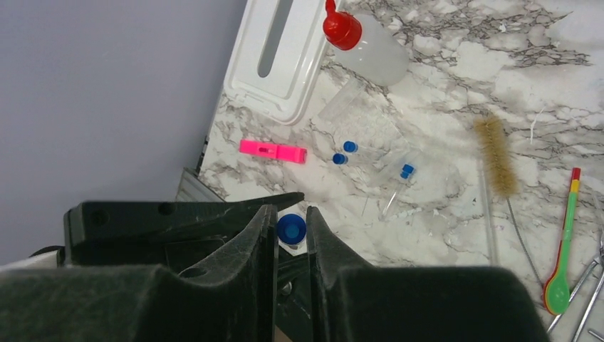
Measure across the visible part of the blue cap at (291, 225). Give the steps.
Physical span ≈ 1.3 cm
Edge pixels: (291, 214), (291, 244)
Apparent span = 244 − 214 = 30 px
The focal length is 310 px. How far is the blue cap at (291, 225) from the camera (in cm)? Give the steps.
Distance from the camera = focal length × physical span / apparent span = 310 × 1.3 / 30 = 13.4 cm
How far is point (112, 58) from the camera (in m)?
0.53
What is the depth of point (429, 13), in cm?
39.2
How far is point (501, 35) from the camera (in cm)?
34.2
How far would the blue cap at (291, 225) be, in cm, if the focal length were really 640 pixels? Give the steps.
Distance from the camera = focal length × physical span / apparent span = 640 × 1.3 / 30 = 27.7 cm
